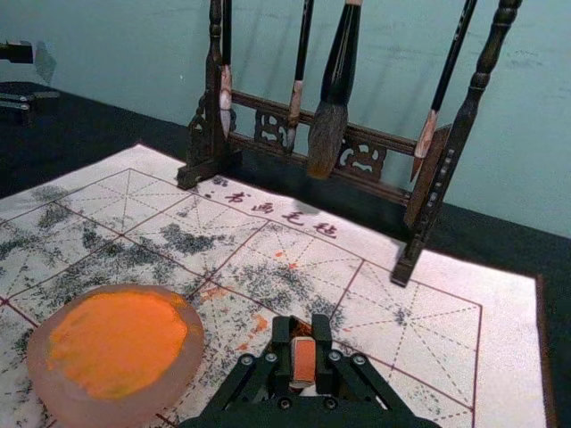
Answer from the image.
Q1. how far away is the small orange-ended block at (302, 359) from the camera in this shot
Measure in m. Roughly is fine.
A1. 0.15

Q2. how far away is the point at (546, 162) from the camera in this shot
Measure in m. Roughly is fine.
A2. 0.37

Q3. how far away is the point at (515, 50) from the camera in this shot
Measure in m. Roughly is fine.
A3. 0.34

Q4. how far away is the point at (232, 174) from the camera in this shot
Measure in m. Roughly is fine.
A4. 0.44

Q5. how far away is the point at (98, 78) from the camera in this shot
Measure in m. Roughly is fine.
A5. 0.61

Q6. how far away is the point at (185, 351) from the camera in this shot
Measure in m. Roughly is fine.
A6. 0.21

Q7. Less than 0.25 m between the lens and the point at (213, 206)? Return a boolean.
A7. false

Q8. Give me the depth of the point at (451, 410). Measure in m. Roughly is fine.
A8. 0.21

